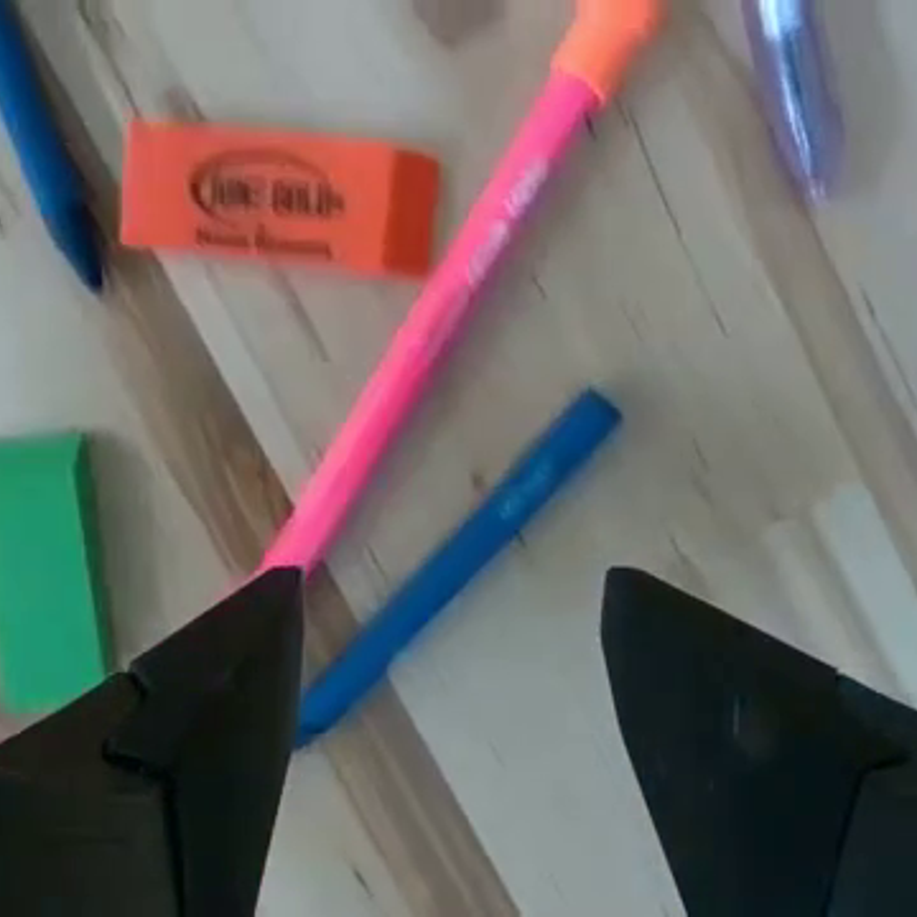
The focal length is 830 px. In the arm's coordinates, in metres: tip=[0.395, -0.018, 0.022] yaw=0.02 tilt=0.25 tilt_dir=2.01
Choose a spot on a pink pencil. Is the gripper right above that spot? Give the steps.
Pink pencil: at (439, 281)
Going straight down, the gripper lands at: (471, 559)
Gap right in the image ≈ -0.005 m
Gap up in the image ≈ 0.046 m
Image right, in the arm's axes = (cos(yaw), sin(yaw)) = (cos(0.02), sin(0.02)) = (1.000, 0.020)
Image up, in the arm's axes = (-sin(yaw), cos(yaw)) = (-0.020, 1.000)
Move = gap right × image right + gap up × image up = -0.005 × (1.000, 0.020) + 0.046 × (-0.020, 1.000) = (-0.006, 0.046) m
Goal = tip + move = (0.395, -0.018) + (-0.006, 0.046) = (0.389, 0.028) m
Length of the move = √((-0.006)² + 0.046²) = 0.046 m
Lined up (within 0.02 m)? 0.046 ≥ 0.02, so no
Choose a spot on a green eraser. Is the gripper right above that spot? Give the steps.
Green eraser: at (42, 566)
Going straight down, the gripper lands at: (471, 559)
Gap right in the image ≈ -0.075 m
Gap up in the image ≈ -0.002 m
Image right, in the arm's axes = (cos(yaw), sin(yaw)) = (cos(0.02), sin(0.02)) = (1.000, 0.020)
Image up, in the arm's axes = (-sin(yaw), cos(yaw)) = (-0.020, 1.000)
Move = gap right × image right + gap up × image up = -0.075 × (1.000, 0.020) + (-0.002) × (-0.020, 1.000) = (-0.075, -0.004) m
Goal = tip + move = (0.395, -0.018) + (-0.075, -0.004) = (0.320, -0.022) m
Length of the move = √((-0.075)² + (-0.004)²) = 0.075 m
Lined up (within 0.02 m)? 0.075 ≥ 0.02, so no
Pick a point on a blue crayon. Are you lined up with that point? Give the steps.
Blue crayon: at (449, 561)
Going straight down, the gripper lands at: (471, 559)
Gap right in the image ≈ -0.004 m
Gap up in the image ≈ 0.000 m
Image right, in the arm's axes = (cos(yaw), sin(yaw)) = (cos(0.02), sin(0.02)) = (1.000, 0.020)
Image up, in the arm's axes = (-sin(yaw), cos(yaw)) = (-0.020, 1.000)
Move = gap right × image right + gap up × image up = -0.004 × (1.000, 0.020) + 0.000 × (-0.020, 1.000) = (-0.004, 0.000) m
Goal = tip + move = (0.395, -0.018) + (-0.004, 0.000) = (0.391, -0.018) m
Length of the move = √((-0.004)² + 0.000²) = 0.004 m
Lined up (within 0.02 m)? 0.004 < 0.02, so yes
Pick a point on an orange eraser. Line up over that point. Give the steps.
Orange eraser: at (278, 197)
Going straight down, the gripper lands at: (471, 559)
Gap right in the image ≈ -0.031 m
Gap up in the image ≈ 0.060 m
Image right, in the arm's axes = (cos(yaw), sin(yaw)) = (cos(0.02), sin(0.02)) = (1.000, 0.020)
Image up, in the arm's axes = (-sin(yaw), cos(yaw)) = (-0.020, 1.000)
Move = gap right × image right + gap up × image up = -0.031 × (1.000, 0.020) + 0.060 × (-0.020, 1.000) = (-0.032, 0.059) m
Goal = tip + move = (0.395, -0.018) + (-0.032, 0.059) = (0.363, 0.041) m
Length of the move = √((-0.032)² + 0.059²) = 0.067 m
Lined up already (within 0.02 m)? 0.067 ≥ 0.02, so no
